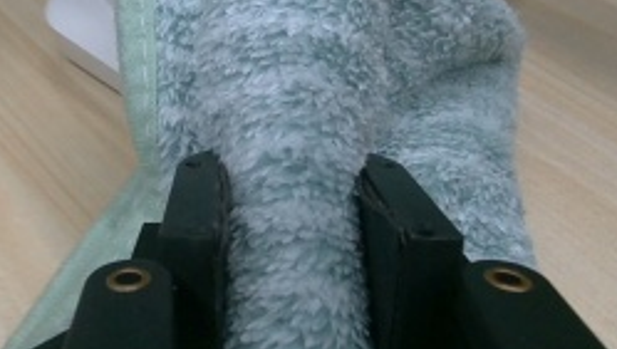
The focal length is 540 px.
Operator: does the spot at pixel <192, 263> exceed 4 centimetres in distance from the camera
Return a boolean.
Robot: True
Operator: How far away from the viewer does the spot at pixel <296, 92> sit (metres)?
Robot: ~0.090 metres
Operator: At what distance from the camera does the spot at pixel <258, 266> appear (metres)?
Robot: ~0.079 metres
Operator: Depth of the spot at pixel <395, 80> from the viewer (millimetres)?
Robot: ~114 millimetres
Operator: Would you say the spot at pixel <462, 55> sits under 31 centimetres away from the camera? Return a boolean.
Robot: True
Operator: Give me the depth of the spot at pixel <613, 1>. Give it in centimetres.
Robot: ~21.4 centimetres
